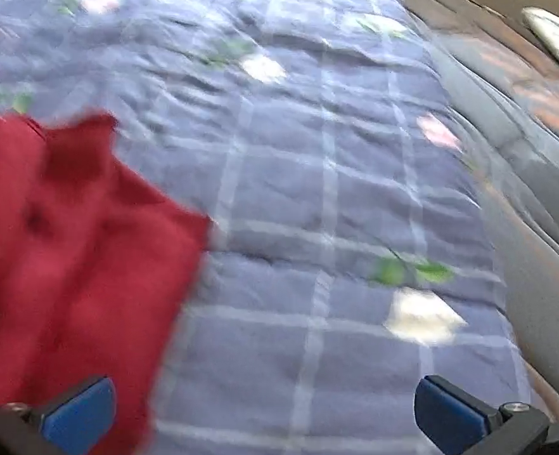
depth check: point (x=284, y=450) vs point (x=103, y=139), which is farther Answer: point (x=103, y=139)
i need the depth for point (x=246, y=319)
Measure in centimetres. Number only. Answer: 24.2
Estimate the depth separation of point (x=477, y=295) relative to point (x=110, y=287). Measure in centimetres. Number only. Answer: 8.9
Kindly provide the distance between point (x=477, y=295) and point (x=147, y=311). Measure in centimetres. Number only. Answer: 21.4
how far away is point (x=437, y=415) from the camera in this shot
Measure in centimetres. Number only. Answer: 11.3
If I'm looking through this camera, how far away is point (x=147, y=311)? Measure in centimetres. Number only. Answer: 20.1
